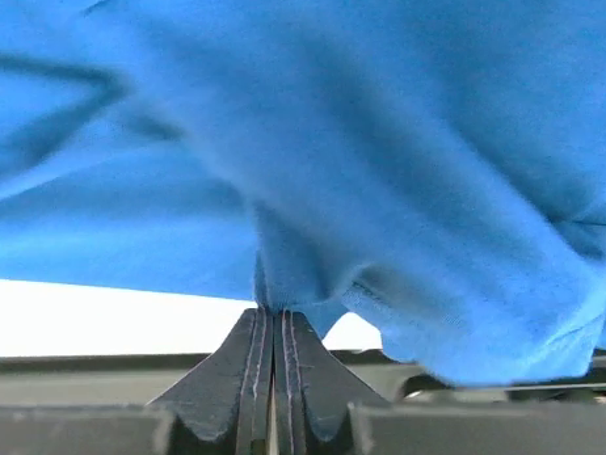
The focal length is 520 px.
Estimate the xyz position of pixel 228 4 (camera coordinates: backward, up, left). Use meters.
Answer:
(-0.122, 0.052, 0.017)

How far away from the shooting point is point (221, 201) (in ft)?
0.521

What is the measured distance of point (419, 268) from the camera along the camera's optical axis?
160 mm

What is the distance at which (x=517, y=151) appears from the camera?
15.5 cm

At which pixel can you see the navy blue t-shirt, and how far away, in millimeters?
(383, 133), 144 millimeters

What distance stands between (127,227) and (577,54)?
0.138 metres

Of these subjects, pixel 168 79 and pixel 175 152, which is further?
pixel 175 152

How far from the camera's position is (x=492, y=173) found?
0.513 feet

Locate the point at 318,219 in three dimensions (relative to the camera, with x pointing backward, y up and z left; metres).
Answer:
(-0.150, 0.002, -0.004)

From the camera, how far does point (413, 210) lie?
0.506 ft

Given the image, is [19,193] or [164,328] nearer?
[19,193]

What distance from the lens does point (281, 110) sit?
0.136m

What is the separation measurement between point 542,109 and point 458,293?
0.195 feet

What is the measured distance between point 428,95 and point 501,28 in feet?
0.076

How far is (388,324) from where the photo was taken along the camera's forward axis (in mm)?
179

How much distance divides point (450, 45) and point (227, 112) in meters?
0.059

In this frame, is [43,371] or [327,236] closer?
[327,236]

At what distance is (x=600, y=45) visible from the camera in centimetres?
13.6
